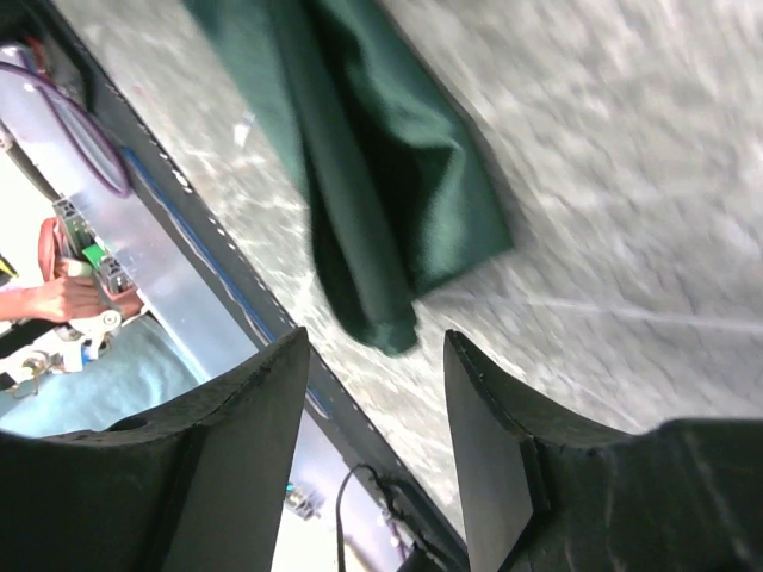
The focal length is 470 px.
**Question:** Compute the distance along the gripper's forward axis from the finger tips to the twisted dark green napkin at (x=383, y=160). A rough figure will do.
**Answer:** 0.06 metres

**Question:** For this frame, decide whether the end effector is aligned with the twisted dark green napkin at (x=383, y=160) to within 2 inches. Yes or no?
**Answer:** Yes

